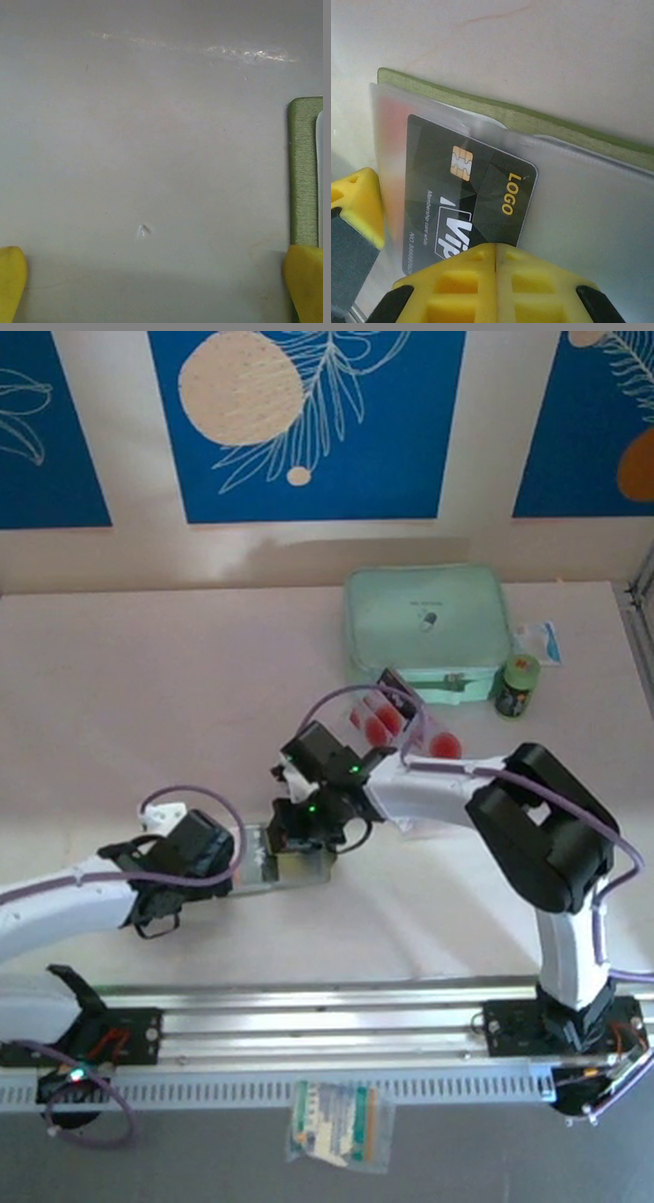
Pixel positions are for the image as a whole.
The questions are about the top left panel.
Query: Please report the left/right offset of the card holder @ (300, 175) from the gripper. Measure in cm. Answer in a sentence.
Result: Seen from the wrist camera, the card holder @ (300, 175) is offset from the fingertips by 5.4 centimetres to the right.
Query: how much further does the gripper need to advance to be level with the card holder @ (300, 175)
Measure in cm. Answer in a sentence.
Result: Only counting the approach direction, the card holder @ (300, 175) is forward of the fingertip plane by 1.7 centimetres.
